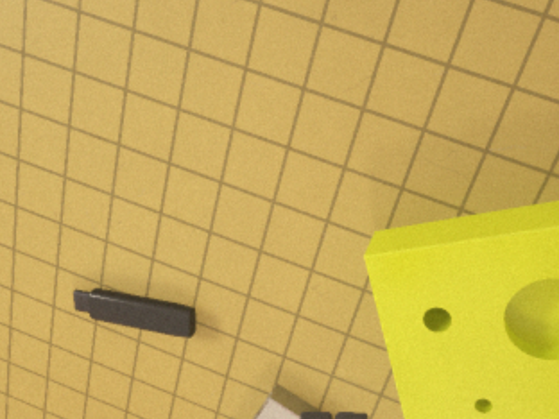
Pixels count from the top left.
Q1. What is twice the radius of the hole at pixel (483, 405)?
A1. 0.5 cm

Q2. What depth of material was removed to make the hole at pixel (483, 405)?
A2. 0.3 cm

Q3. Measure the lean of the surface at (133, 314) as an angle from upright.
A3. 89°

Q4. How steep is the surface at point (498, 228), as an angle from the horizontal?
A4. 88°

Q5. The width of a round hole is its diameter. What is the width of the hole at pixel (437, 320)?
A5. 0.8 cm

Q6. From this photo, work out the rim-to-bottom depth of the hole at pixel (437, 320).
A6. 1.1 cm

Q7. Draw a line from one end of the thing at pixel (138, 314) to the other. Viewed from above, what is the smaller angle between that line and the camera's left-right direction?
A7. 3°

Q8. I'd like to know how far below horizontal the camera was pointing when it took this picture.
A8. 64°

